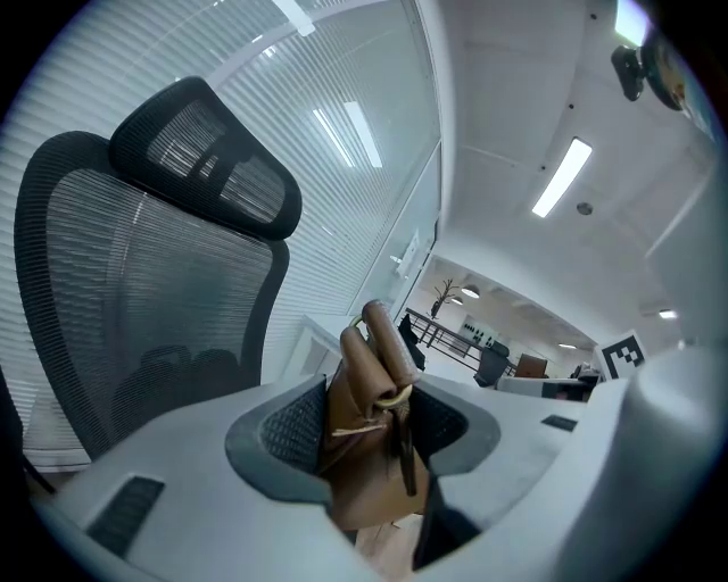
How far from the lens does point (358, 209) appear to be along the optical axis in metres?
0.778

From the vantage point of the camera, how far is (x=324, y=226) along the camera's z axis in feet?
2.132

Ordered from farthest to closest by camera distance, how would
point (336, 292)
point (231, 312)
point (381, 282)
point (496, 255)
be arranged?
point (496, 255)
point (381, 282)
point (336, 292)
point (231, 312)

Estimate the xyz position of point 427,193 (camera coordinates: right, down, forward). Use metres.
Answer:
(0.601, -0.920, 1.447)

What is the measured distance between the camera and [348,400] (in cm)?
8.5

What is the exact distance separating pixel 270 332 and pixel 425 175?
61.65 inches

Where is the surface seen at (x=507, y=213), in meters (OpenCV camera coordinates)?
(2.548, -1.376, 2.357)

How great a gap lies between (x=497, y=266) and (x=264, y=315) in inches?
142.96

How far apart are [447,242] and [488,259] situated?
0.845 meters

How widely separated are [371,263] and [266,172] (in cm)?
90.8

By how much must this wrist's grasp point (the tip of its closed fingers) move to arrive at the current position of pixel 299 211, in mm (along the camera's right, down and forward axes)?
(-152, -232, 245)

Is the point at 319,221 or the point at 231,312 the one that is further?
the point at 319,221

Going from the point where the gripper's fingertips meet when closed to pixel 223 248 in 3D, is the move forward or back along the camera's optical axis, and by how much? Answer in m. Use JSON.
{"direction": "forward", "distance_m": 0.176}

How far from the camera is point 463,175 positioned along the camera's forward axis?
83.78 inches

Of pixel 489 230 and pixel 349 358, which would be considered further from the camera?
pixel 489 230

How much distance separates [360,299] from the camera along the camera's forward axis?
1.257m

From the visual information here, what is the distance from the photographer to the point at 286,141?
35.2 cm

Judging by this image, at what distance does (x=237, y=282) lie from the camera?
33.6 centimetres

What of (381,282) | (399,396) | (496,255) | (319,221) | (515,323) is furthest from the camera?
(515,323)

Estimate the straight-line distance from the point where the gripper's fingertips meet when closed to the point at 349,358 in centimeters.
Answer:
2.7

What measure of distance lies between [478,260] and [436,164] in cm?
221.2

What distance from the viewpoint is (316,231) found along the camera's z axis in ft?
2.053

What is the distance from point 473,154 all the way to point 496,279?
215.6cm

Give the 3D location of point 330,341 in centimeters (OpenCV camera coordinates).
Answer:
(-13.9, 21.5, 70.2)

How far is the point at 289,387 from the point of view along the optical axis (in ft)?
0.268

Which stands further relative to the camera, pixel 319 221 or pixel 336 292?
pixel 336 292

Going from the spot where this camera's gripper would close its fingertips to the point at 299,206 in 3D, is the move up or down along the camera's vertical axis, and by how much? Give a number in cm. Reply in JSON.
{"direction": "up", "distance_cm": 24.5}
